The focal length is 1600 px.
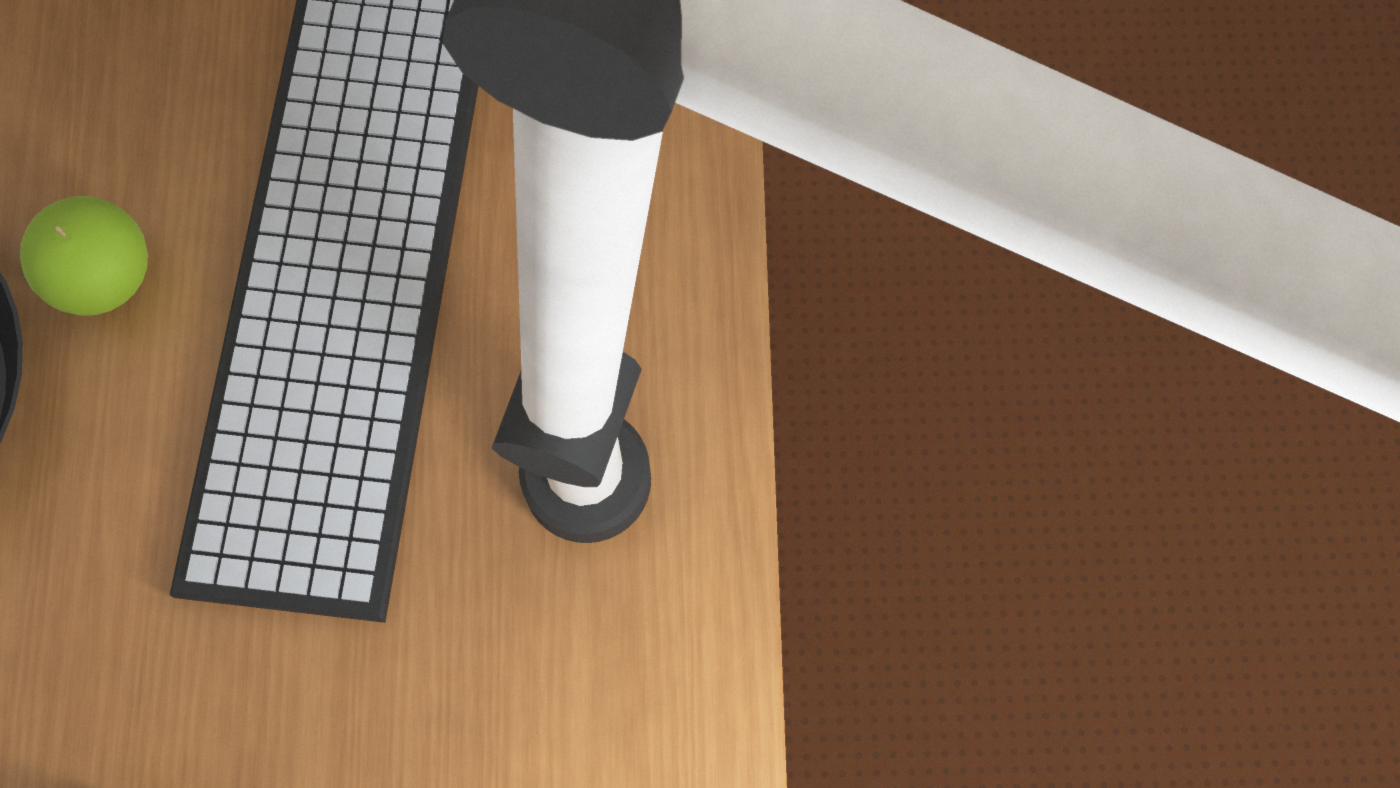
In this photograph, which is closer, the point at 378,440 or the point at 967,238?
the point at 378,440

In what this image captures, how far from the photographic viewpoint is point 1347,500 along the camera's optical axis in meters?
1.759

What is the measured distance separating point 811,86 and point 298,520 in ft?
2.162

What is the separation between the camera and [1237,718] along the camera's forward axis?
1.691 meters

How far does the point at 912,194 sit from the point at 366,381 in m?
0.647

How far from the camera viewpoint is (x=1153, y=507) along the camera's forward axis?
1756 mm

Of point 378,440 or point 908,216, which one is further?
point 908,216

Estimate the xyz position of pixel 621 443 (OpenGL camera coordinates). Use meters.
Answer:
(-0.047, -0.030, -0.969)

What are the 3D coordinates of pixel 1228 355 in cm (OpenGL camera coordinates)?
(59.5, 4.3, -180.7)

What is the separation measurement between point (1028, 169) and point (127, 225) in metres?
0.741

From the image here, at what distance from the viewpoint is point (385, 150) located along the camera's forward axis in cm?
104.5

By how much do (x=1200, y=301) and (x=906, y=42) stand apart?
0.331ft

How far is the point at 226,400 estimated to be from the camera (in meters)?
0.997

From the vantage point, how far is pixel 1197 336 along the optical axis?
181.4 centimetres

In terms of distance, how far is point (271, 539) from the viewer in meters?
0.971

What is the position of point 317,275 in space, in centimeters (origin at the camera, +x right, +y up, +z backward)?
(-24.3, 7.5, -102.0)

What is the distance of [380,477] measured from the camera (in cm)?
98.2

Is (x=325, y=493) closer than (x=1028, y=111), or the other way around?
(x=1028, y=111)

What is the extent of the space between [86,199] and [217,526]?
219 mm

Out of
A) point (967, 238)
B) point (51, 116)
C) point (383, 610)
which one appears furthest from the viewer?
point (967, 238)

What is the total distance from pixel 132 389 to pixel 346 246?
16.2cm

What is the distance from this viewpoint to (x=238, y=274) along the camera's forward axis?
102.5 cm

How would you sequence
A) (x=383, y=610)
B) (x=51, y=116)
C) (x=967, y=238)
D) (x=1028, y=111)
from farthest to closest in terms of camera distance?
(x=967, y=238) → (x=51, y=116) → (x=383, y=610) → (x=1028, y=111)
